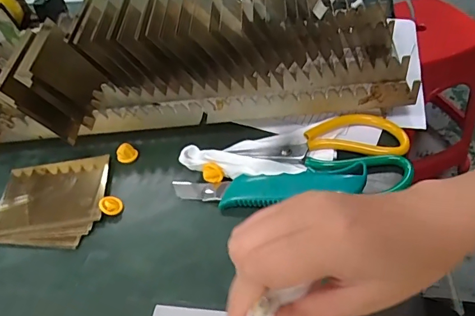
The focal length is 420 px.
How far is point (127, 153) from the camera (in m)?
0.425
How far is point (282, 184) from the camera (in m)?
0.367
